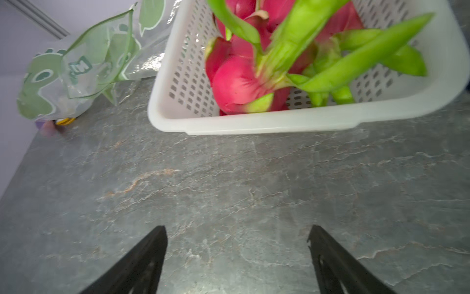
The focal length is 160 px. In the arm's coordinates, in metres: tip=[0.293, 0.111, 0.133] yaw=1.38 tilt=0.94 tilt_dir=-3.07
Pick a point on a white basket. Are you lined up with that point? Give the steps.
White basket: pixel (186, 86)
Where the gripper would land if it went straight down: (271, 230)
Gap right in the picture ≈ -0.089 m
Gap up in the picture ≈ 0.168 m
Picture right, in the arm's axes = (cos(yaw), sin(yaw)) = (cos(1.38), sin(1.38)) = (0.190, 0.982)
Picture up, in the arm's axes = (-sin(yaw), cos(yaw)) = (-0.982, 0.190)
Move = gap right × picture right + gap up × picture up = -0.089 × (0.190, 0.982) + 0.168 × (-0.982, 0.190) = (-0.182, -0.055) m
New position = tip + move = (0.293, 0.111) + (-0.182, -0.055) = (0.111, 0.056) m
Length of the move = √((-0.182)² + (-0.055)²) = 0.190 m
Lined up (within 0.02 m)? 0.190 ≥ 0.02, so no
